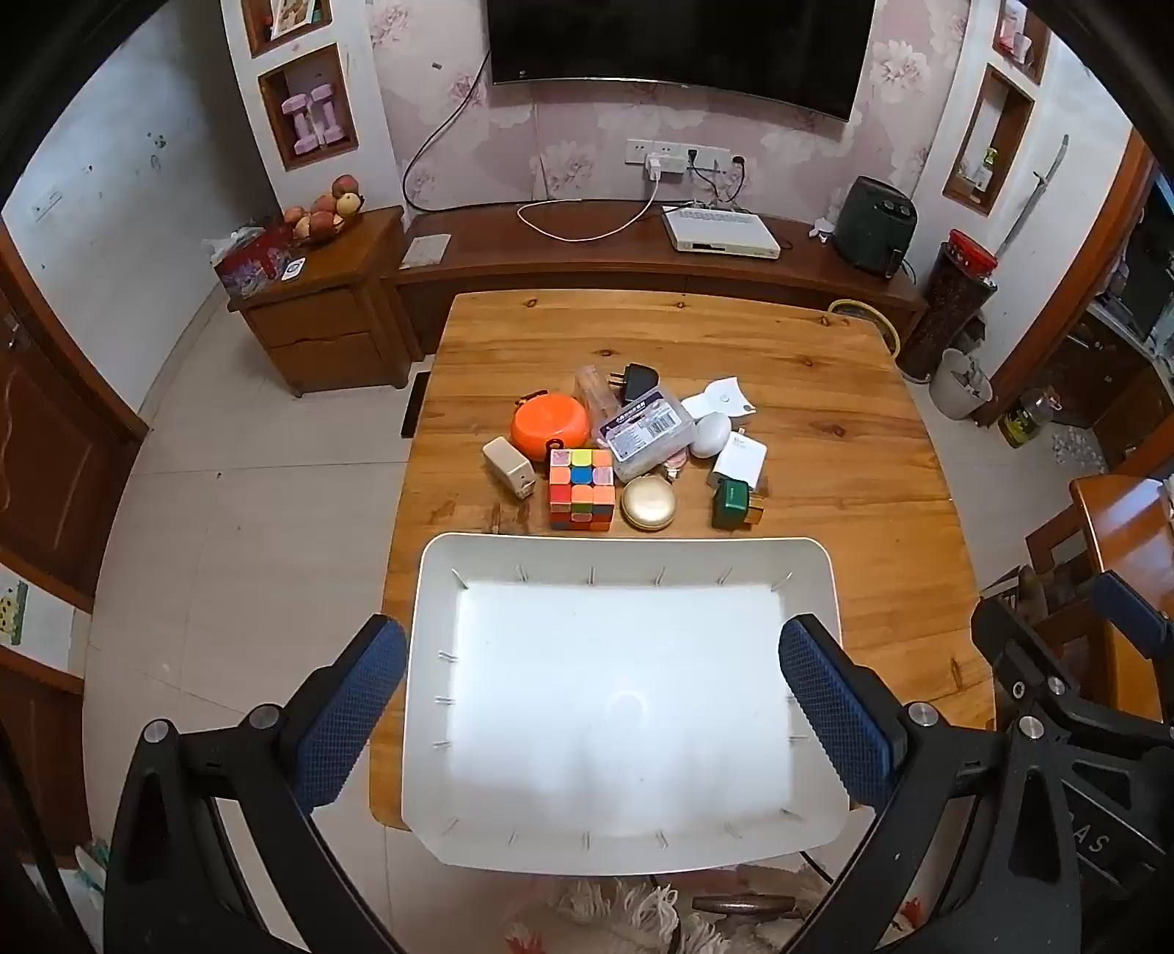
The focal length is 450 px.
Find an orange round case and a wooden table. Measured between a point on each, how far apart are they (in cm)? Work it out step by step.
Orange round case: at (550, 424), depth ≈ 41.9 cm
Wooden table: at (807, 382), depth ≈ 51.5 cm
Difference in the image plane ≈ 32.3 cm
Depth difference = 51.5 - 41.9 = 9.6 cm
Distance = √(difference in the image plane² + depth difference²) = √(32.3² + 9.6²) = 33.7 cm
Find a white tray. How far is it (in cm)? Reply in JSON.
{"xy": [440, 588], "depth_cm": 33.7}
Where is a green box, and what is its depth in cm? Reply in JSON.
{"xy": [734, 503], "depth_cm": 39.2}
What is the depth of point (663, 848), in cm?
25.7
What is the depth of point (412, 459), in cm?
45.0
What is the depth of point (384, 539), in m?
1.10
